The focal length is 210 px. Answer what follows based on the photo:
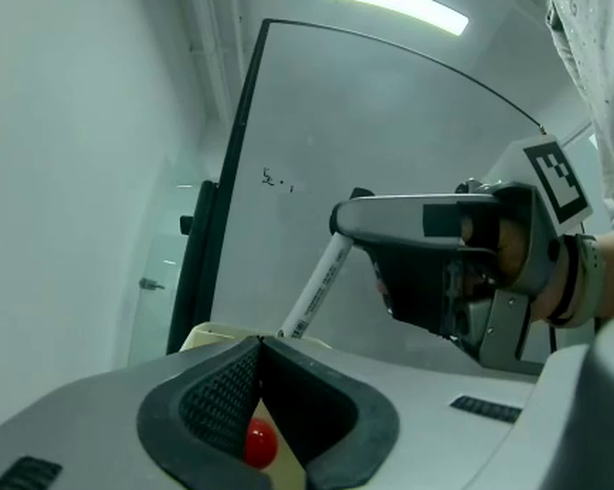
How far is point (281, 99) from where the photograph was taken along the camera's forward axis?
0.32 meters

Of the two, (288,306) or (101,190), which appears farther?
(101,190)

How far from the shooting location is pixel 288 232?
0.849 ft

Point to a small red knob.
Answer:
[260, 445]

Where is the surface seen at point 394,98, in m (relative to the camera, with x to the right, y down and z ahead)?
(0.202, -0.309, 0.405)

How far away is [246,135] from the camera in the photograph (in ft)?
0.94

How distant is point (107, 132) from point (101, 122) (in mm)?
83

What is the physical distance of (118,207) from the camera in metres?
1.17

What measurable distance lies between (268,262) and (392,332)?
176 millimetres

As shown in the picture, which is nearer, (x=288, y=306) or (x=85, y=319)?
(x=288, y=306)

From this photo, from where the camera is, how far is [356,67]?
0.41 m

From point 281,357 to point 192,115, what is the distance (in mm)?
2958

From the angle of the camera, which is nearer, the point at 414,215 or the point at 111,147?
the point at 414,215

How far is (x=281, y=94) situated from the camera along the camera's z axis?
0.33 meters

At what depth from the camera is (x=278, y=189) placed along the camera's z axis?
0.892 ft

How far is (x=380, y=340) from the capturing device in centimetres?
25.3

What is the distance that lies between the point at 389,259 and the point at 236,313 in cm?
16.3

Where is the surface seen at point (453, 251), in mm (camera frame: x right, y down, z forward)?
(89, 4, 123)
